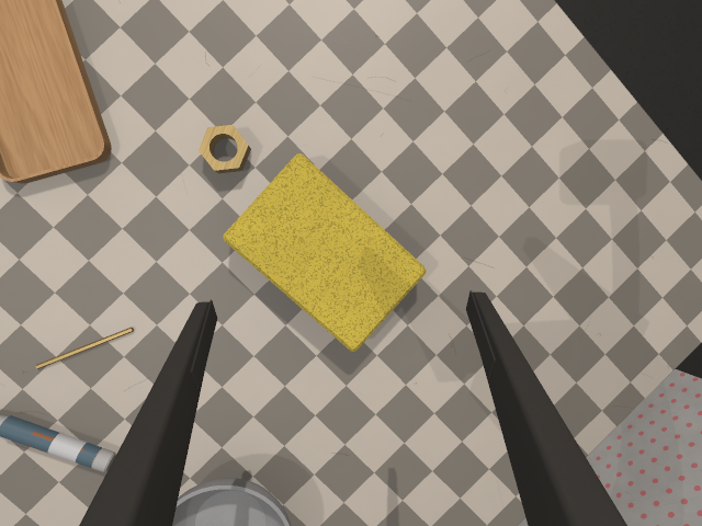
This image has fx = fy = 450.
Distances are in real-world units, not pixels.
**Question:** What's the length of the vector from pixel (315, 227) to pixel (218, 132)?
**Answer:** 8.1 cm

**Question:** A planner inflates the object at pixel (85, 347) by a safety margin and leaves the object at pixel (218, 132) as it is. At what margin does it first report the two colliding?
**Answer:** 11.1 cm

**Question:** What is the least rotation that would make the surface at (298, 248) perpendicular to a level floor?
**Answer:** 90°

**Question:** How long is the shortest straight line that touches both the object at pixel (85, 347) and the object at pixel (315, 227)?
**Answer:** 8.2 cm

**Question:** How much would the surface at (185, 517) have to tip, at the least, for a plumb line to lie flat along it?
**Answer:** 49°

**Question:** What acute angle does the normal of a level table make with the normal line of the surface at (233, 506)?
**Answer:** 0°

